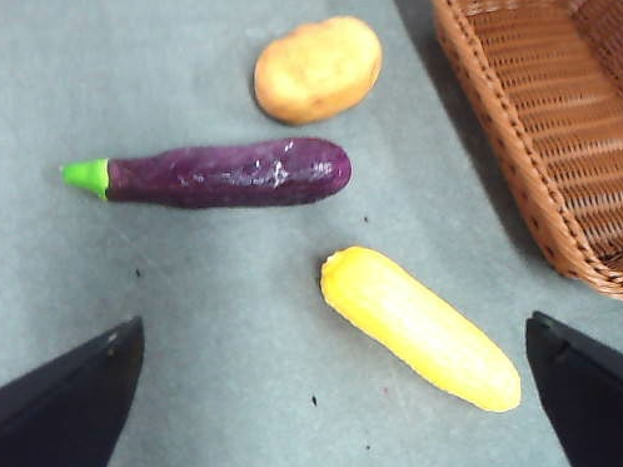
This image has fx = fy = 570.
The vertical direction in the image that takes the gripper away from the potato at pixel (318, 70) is down.
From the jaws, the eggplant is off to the left as seen in the photo.
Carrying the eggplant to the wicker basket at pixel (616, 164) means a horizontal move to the right in the frame.
